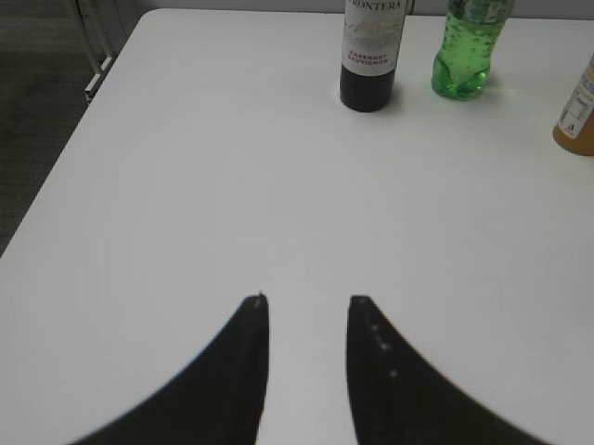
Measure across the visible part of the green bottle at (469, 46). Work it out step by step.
Actual span ≈ 5.7 cm
Endpoints: (442, 40), (492, 52)
Span in pixels = √((492 − 442)² + (52 − 40)²) = 51 px
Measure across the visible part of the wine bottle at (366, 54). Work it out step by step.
Actual span ≈ 6.2 cm
Endpoints: (341, 52), (397, 57)
Span in pixels = √((397 − 341)² + (57 − 52)²) = 56 px
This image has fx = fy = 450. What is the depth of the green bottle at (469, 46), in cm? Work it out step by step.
Distance = focal length × actual span ÷ span in pixels = 450 × 5.7 ÷ 51 = 50.3 cm
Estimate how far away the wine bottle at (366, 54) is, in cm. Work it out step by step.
Distance = focal length × actual span ÷ span in pixels = 450 × 6.2 ÷ 56 = 49.8 cm
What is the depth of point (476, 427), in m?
0.07
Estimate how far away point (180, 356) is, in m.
0.36
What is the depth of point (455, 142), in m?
0.51
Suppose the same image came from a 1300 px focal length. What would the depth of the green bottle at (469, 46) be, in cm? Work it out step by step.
Distance = focal length × actual span ÷ span in pixels = 1300 × 5.7 ÷ 51 = 145.3 cm
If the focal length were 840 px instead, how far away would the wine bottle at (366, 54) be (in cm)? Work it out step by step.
Distance = focal length × actual span ÷ span in pixels = 840 × 6.2 ÷ 56 = 93.0 cm
